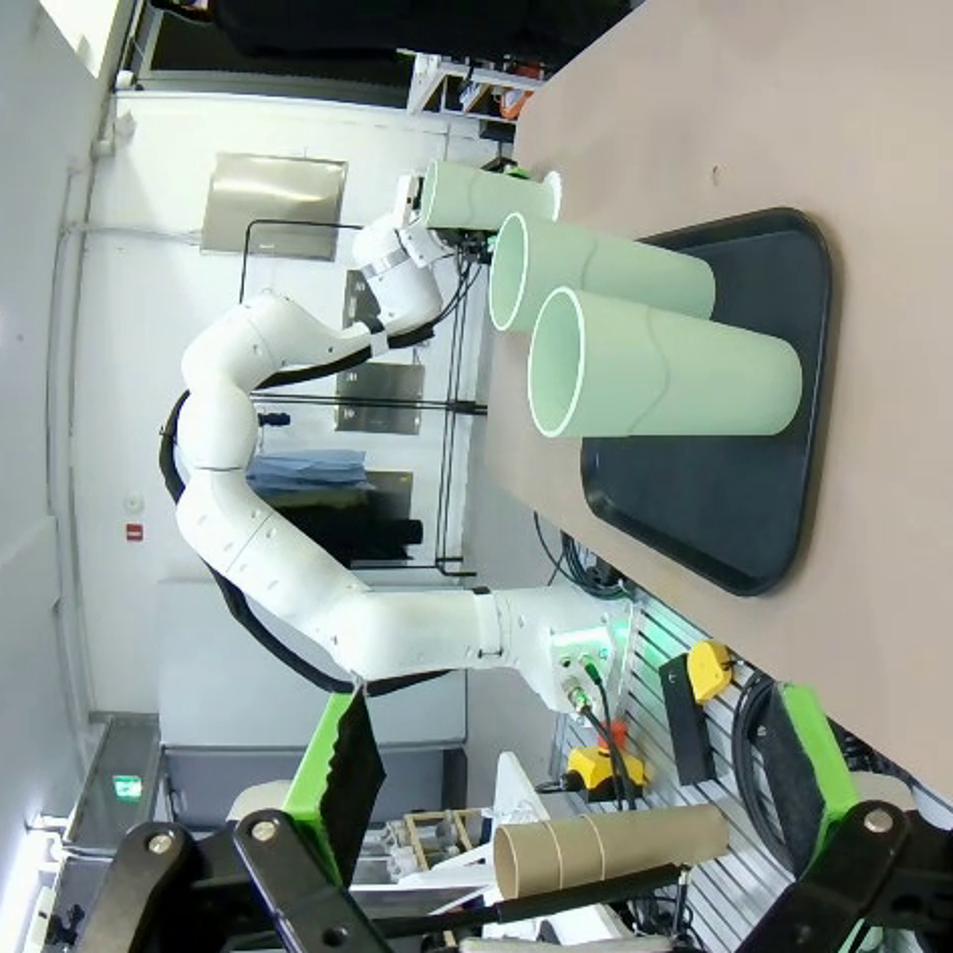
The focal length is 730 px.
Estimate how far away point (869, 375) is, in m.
0.391
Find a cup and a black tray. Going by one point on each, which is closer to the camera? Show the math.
Cup: pixel (621, 367), depth ≈ 38.6 cm
Black tray: pixel (716, 502), depth ≈ 53.6 cm
Depths: 38.6 < 53.6
Closer to the camera: cup
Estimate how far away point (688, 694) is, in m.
0.807
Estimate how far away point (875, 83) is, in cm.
36.5
